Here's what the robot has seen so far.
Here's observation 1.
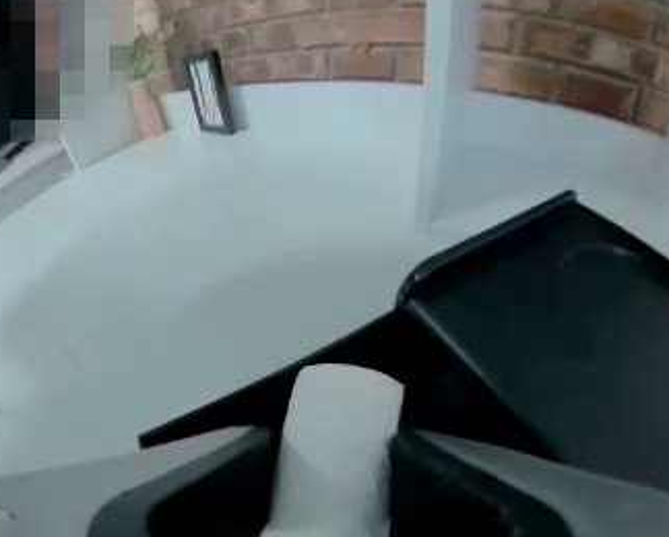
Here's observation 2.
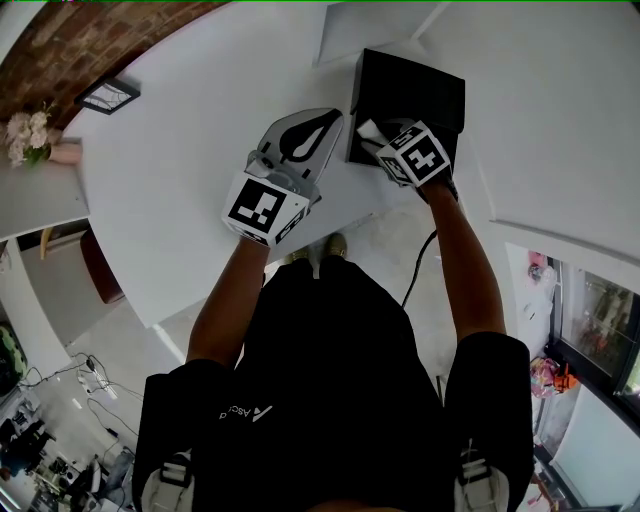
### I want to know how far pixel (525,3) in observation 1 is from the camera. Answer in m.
0.322m

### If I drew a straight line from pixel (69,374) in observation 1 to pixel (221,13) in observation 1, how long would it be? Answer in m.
0.695m

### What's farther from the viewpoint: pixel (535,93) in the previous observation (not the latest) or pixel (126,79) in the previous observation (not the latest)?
pixel (126,79) in the previous observation (not the latest)

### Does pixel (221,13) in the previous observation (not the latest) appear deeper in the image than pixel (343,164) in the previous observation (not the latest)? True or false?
true

